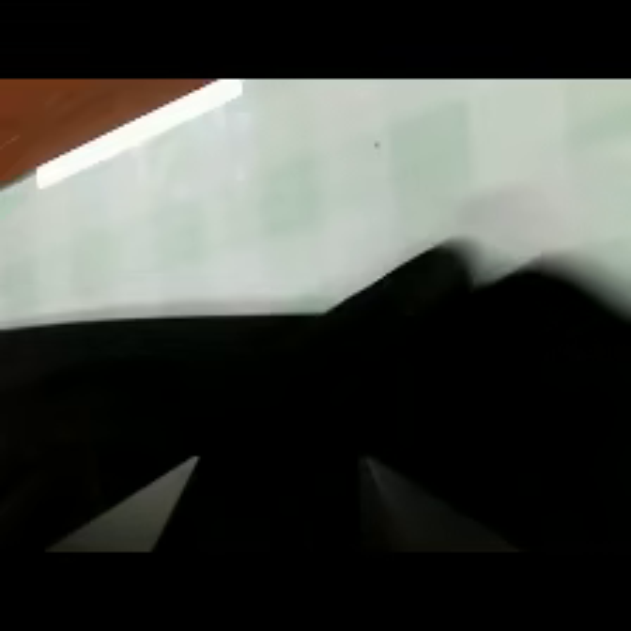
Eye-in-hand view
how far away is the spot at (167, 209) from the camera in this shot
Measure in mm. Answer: Roughly 398 millimetres.
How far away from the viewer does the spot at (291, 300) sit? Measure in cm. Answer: Roughly 34 centimetres.
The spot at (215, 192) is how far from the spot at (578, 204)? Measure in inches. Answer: Roughly 8 inches.
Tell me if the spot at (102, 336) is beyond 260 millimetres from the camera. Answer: Yes.
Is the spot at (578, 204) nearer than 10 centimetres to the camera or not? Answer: No.
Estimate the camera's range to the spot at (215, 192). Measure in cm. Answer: Roughly 38 centimetres.
